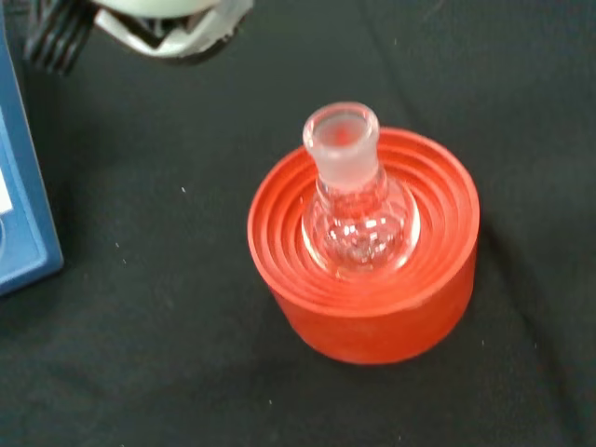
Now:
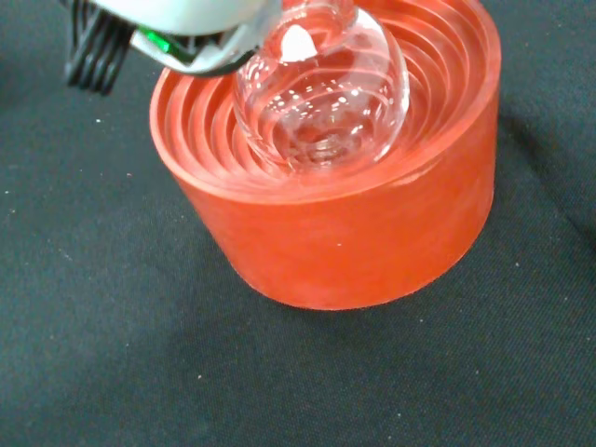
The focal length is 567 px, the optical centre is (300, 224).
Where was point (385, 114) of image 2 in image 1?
[402, 244]
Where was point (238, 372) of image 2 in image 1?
[296, 402]
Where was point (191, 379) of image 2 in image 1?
[264, 403]
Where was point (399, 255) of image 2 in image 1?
[406, 339]
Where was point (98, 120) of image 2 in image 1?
[182, 189]
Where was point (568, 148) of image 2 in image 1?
[526, 257]
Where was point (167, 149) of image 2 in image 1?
[261, 263]
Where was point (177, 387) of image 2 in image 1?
[256, 409]
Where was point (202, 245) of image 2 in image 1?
[268, 304]
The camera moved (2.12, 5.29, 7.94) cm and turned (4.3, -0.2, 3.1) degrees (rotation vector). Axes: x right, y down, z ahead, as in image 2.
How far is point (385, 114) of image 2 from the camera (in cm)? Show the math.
Match in image 1: (402, 244)
Lens distortion: small
With the camera's turn undone = (402, 244) rotated by (-4.3, 0.2, -3.1) degrees = (407, 281)
Disparity in y = 281 - 114 = 167 px
Pixels from centre = 281 - 224 = 57 px
Depth = (focal length * move down - pixels from centre * move ahead) / disparity = (567 * 5.29 - 57 * 7.94) / 167 = (2999.43 - 452.58) / 167 = 2546.85 / 167 = 15.3 cm
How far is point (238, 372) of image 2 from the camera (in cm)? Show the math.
Match in image 1: (296, 402)
Lens distortion: small
With the camera's turn undone = (296, 402) rotated by (-4.3, 0.2, -3.1) degrees = (309, 450)
Disparity in y = 450 - 372 = 78 px
Pixels from centre = 450 - 224 = 226 px
Depth = (focal length * move down - pixels from centre * move ahead) / disparity = (567 * 5.29 - 226 * 7.94) / 78 = (2999.43 - 1794.44) / 78 = 1204.99 / 78 = 15.4 cm
